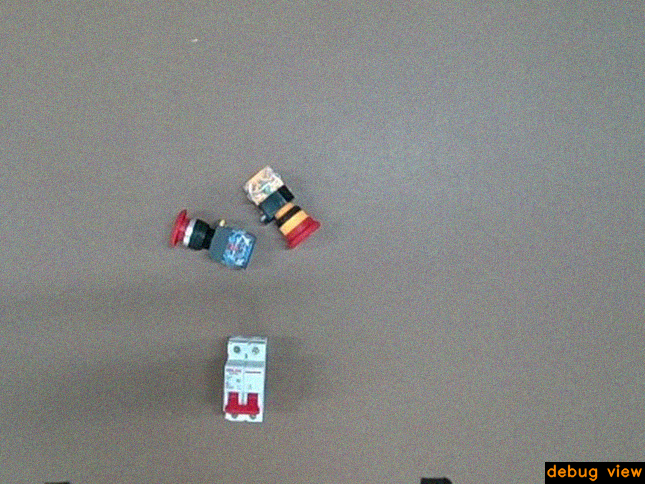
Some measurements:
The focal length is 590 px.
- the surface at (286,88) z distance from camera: 0.573 m
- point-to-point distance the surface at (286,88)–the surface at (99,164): 0.196 m
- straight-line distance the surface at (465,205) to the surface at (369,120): 0.125 m
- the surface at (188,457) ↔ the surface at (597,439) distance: 0.423 m
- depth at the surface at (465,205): 0.590 m
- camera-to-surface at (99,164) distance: 0.567 m
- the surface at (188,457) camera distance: 0.589 m
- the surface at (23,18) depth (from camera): 0.556 m
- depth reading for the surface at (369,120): 0.580 m
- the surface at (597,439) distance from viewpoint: 0.612 m
